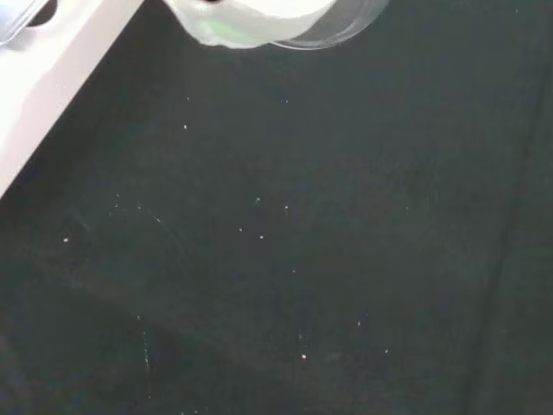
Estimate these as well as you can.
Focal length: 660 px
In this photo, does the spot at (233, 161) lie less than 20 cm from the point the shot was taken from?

no

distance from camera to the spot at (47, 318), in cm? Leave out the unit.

30.1

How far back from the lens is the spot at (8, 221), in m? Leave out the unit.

0.314

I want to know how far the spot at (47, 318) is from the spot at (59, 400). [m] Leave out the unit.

0.036

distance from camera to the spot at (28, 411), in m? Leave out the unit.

0.284

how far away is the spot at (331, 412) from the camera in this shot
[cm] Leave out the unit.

31.7

